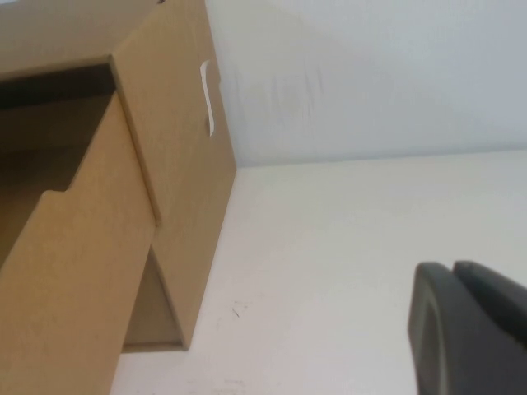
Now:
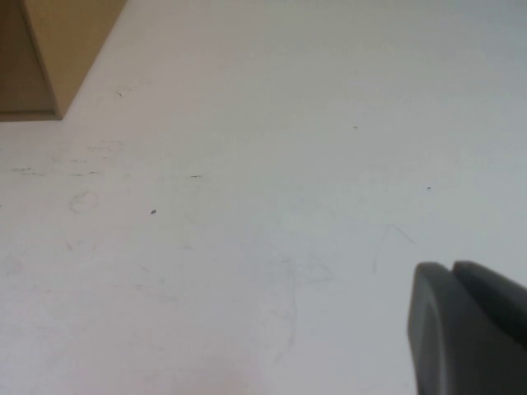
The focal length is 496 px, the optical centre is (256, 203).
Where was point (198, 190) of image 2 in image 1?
out of view
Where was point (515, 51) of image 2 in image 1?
out of view
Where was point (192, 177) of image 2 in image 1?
out of view
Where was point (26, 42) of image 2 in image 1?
[160, 293]
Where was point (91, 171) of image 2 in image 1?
out of view
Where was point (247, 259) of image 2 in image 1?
out of view
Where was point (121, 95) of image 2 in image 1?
[238, 316]
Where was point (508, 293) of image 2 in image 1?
on the gripper
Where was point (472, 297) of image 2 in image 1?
on the gripper
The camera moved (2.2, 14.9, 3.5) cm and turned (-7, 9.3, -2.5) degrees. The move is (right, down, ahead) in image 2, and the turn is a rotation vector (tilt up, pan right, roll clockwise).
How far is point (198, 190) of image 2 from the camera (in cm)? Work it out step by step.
Same point in image 1: out of view, so can't triangulate
Depth ≈ 35.1 cm
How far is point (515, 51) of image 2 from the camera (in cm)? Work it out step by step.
Same point in image 1: out of view, so can't triangulate
Depth ≈ 50.2 cm
